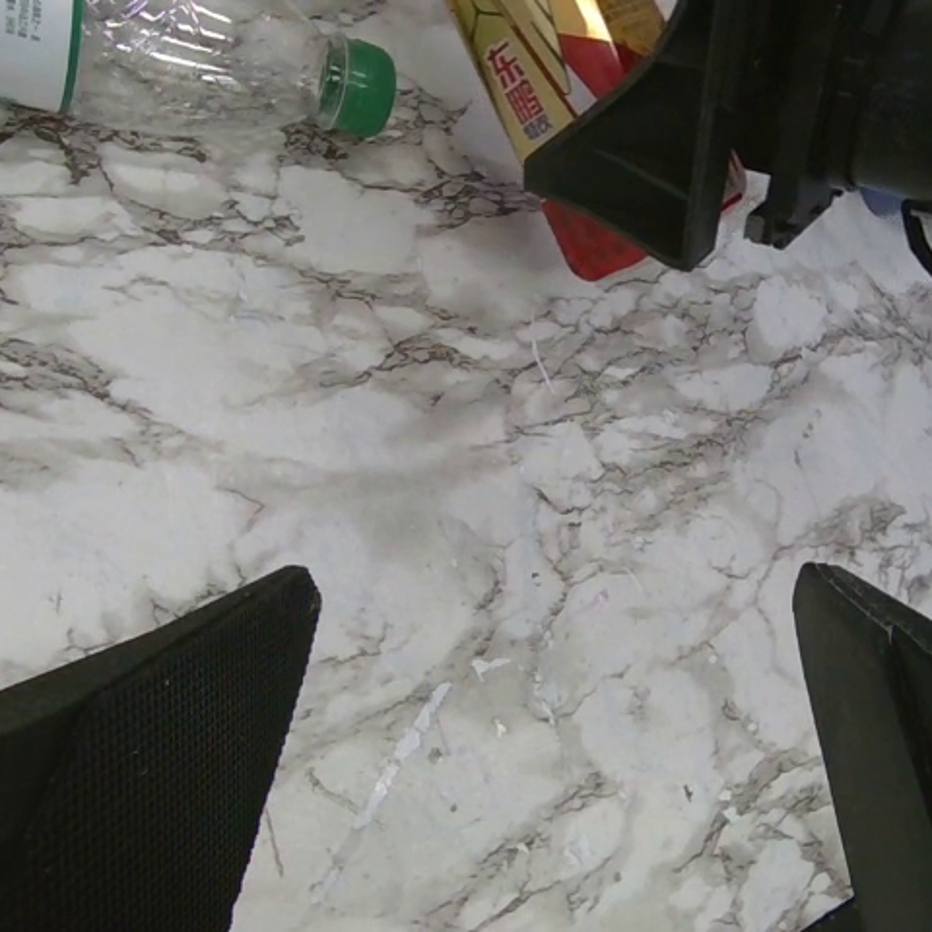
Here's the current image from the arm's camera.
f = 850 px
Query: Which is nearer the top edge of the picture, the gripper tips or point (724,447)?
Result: point (724,447)
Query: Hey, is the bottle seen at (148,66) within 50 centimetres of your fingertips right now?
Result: yep
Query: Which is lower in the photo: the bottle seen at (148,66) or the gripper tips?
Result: the gripper tips
